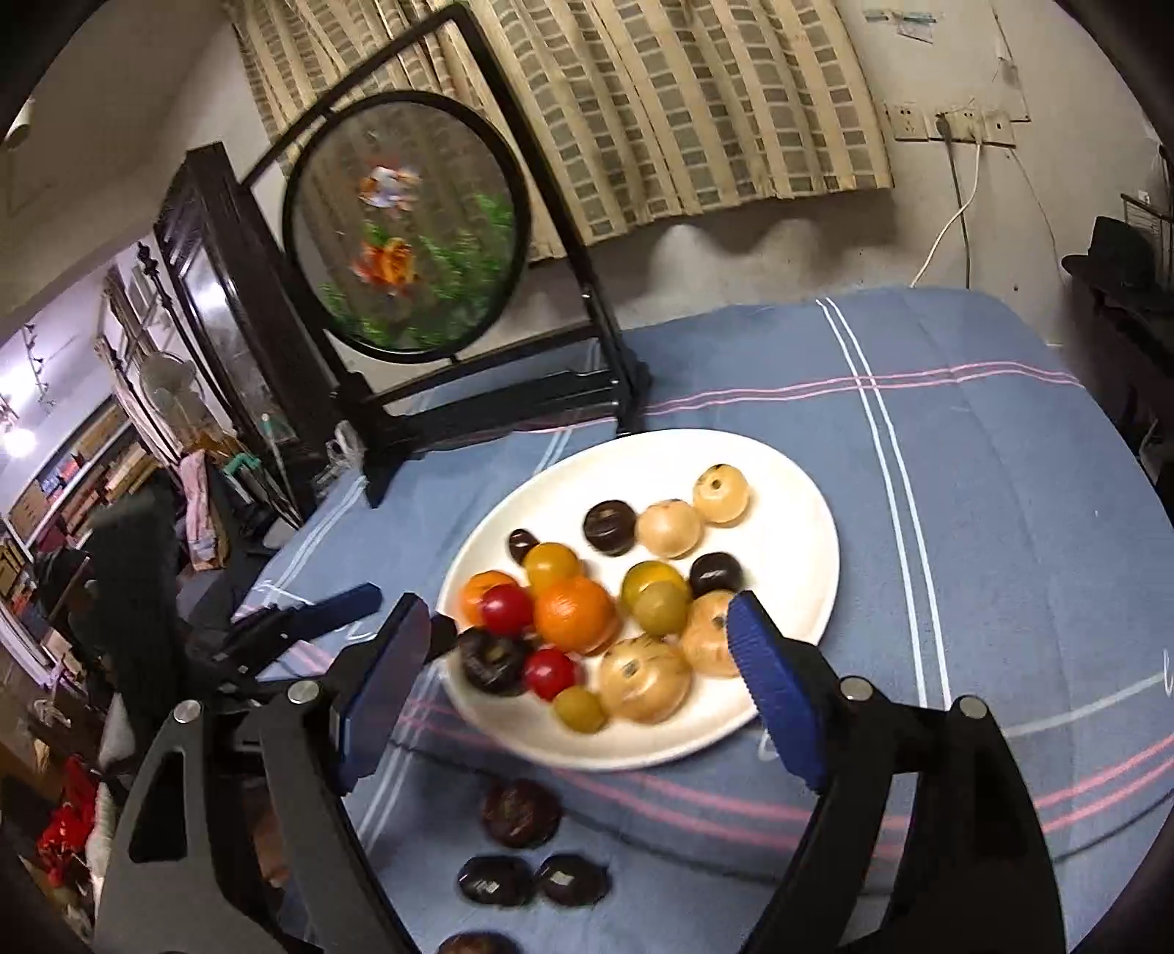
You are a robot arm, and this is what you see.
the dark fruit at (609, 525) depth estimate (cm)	30.5
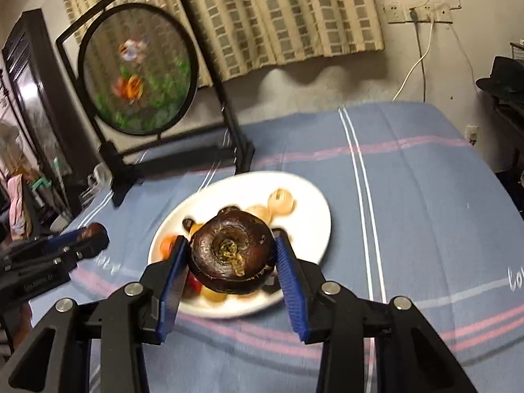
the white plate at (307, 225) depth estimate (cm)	30.9
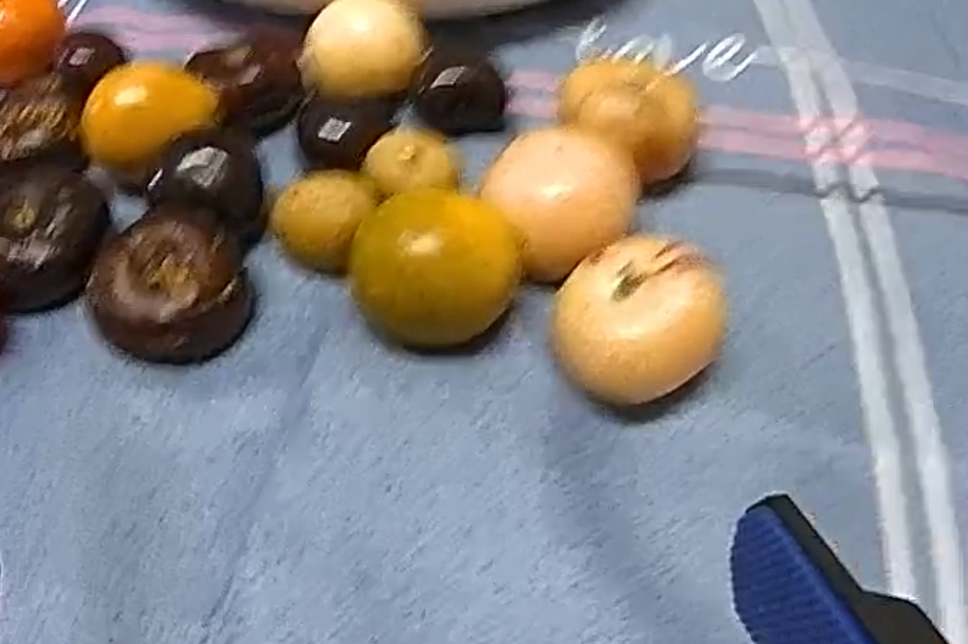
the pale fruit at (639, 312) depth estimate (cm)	18.9
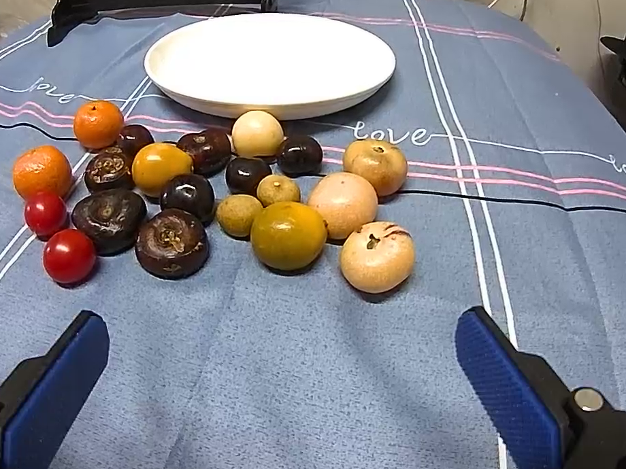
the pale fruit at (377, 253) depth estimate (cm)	21.1
